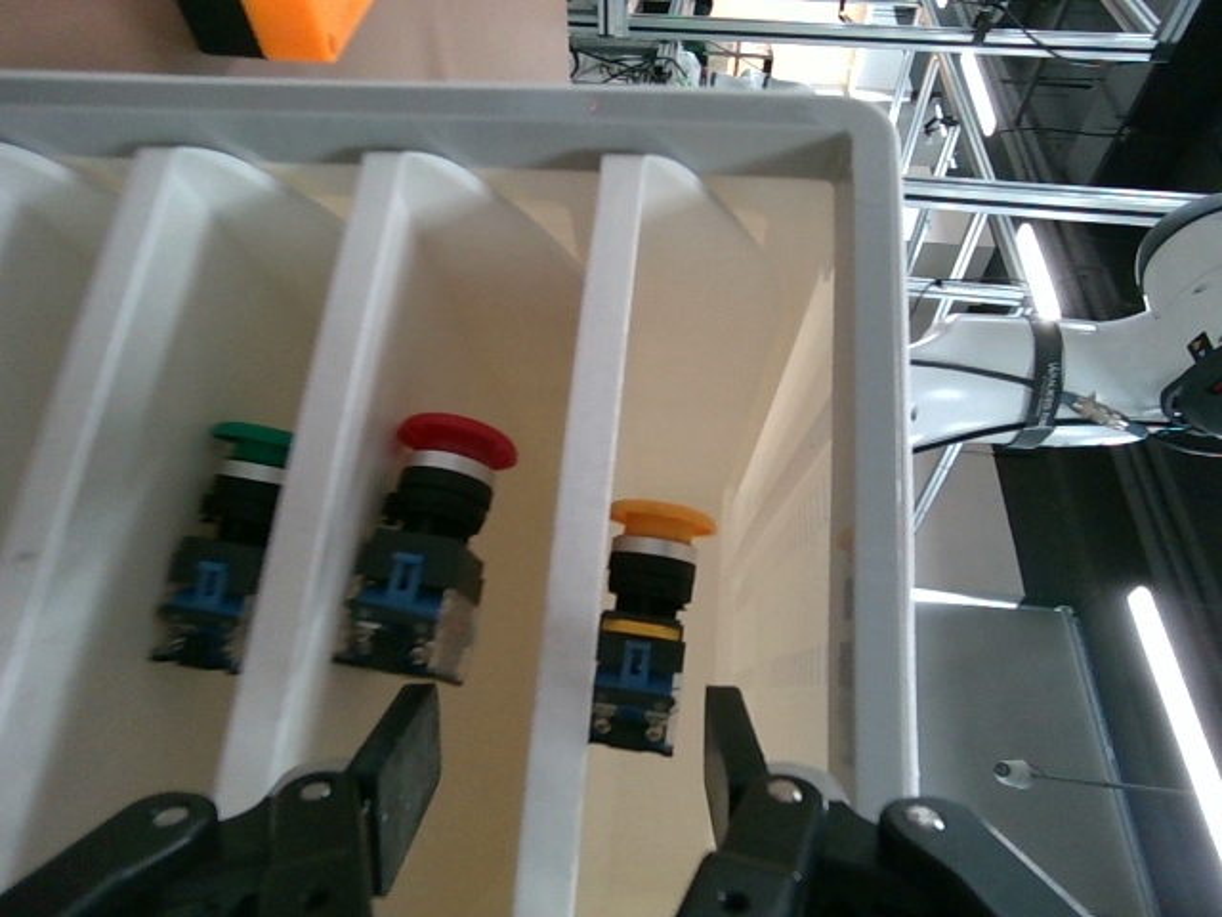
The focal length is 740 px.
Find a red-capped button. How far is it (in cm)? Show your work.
Position in the image: (455, 434)
Endpoints: (403, 423), (516, 452)
Size in pixels = √((516 - 403)² + (452 - 423)²) = 117 px
Real size ≈ 3.7 cm
Distance from the camera = focal length · real size / size in pixels = 740 · 3.7 / 117 = 23.4 cm
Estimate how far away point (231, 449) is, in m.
0.252
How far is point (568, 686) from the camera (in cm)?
16.0
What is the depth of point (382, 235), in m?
0.201
